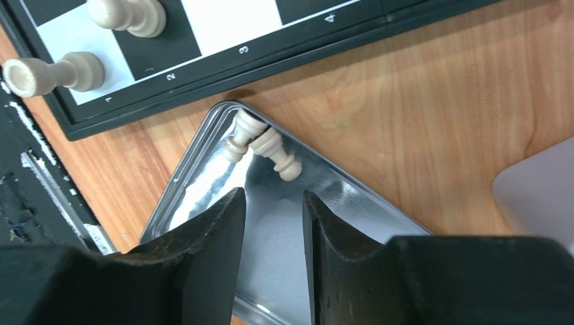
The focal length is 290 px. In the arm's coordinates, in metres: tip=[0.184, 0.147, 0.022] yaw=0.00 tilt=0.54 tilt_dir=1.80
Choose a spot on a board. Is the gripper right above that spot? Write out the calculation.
Board: pixel (230, 42)
Spot straight below the gripper: (275, 187)
Error right in the picture ≈ -0.013 m
Error up in the picture ≈ 0.074 m
Picture right, in the arm's axes = (cos(yaw), sin(yaw)) = (cos(0.00), sin(0.00)) = (1.000, 0.000)
Picture up, in the arm's axes = (-sin(yaw), cos(yaw)) = (0.000, 1.000)
Move = error right × picture right + error up × picture up = -0.013 × (1.000, 0.000) + 0.074 × (0.000, 1.000) = (-0.013, 0.074) m
New position = tip + move = (0.184, 0.147) + (-0.013, 0.074) = (0.171, 0.221) m
Distance to move = √((-0.013)² + 0.074²) = 0.075 m
Lined up (within 0.02 m)? 0.075 ≥ 0.02, so no
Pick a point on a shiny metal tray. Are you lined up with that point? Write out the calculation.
Shiny metal tray: pixel (271, 298)
Spot straight below the gripper: (275, 187)
Error right in the picture ≈ -0.005 m
Error up in the picture ≈ -0.082 m
Picture right, in the arm's axes = (cos(yaw), sin(yaw)) = (cos(0.00), sin(0.00)) = (1.000, 0.000)
Picture up, in the arm's axes = (-sin(yaw), cos(yaw)) = (0.000, 1.000)
Move = error right × picture right + error up × picture up = -0.005 × (1.000, 0.000) + (-0.082) × (0.000, 1.000) = (-0.005, -0.082) m
New position = tip + move = (0.184, 0.147) + (-0.005, -0.082) = (0.179, 0.065) m
Distance to move = √((-0.005)² + (-0.082)²) = 0.082 m
Lined up (within 0.02 m)? 0.082 ≥ 0.02, so no
